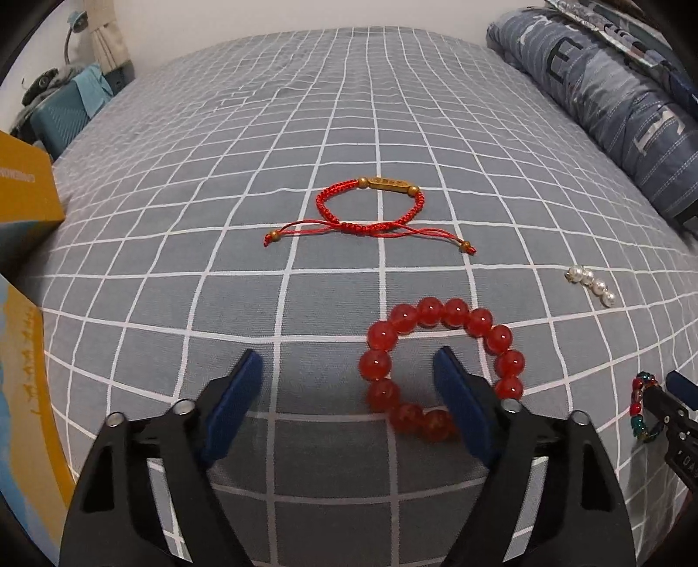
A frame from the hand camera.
What's the camera's distance to the spot at pixel x=478, y=204? Round it. -> 7 inches
What's the camera's distance to the spot at pixel x=306, y=326? Round it. -> 5 inches
What's the camera's distance to the spot at pixel x=406, y=161? Round it. -> 8 inches
What's the camera's distance to the spot at pixel x=441, y=317? Round it. -> 5 inches
